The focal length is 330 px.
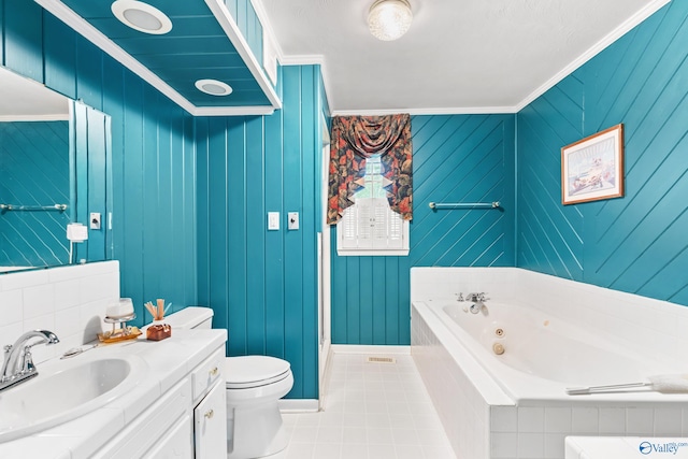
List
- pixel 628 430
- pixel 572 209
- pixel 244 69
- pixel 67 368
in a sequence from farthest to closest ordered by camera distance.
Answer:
pixel 572 209 → pixel 244 69 → pixel 628 430 → pixel 67 368

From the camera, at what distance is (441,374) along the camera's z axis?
2.05m

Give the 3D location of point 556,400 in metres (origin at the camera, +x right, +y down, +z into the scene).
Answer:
(0.84, 0.67, 1.29)

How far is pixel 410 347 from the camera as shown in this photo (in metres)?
3.22

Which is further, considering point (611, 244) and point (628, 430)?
point (611, 244)

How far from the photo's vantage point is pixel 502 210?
3.16m

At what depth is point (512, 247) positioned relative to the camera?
3164mm

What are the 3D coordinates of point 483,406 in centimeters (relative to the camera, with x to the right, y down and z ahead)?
(58, 74, 136)

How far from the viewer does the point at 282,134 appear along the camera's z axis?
7.17 feet

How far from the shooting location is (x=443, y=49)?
2.14 meters

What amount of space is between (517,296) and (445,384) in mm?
1601

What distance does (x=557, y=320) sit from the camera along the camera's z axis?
237 centimetres

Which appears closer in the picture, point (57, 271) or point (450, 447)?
point (57, 271)

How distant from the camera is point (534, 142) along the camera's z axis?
2.84m

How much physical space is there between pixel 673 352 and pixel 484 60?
201cm

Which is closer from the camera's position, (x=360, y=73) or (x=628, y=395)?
(x=628, y=395)

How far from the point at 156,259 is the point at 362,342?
2.12 metres

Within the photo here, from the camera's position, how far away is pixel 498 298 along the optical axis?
123 inches

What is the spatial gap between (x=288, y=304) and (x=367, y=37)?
176cm

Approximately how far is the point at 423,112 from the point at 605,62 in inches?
56.3

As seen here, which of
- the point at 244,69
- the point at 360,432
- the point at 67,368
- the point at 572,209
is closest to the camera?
the point at 67,368

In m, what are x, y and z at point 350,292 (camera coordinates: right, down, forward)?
(0.07, 0.63, 3.26)

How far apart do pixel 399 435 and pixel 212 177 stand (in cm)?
202
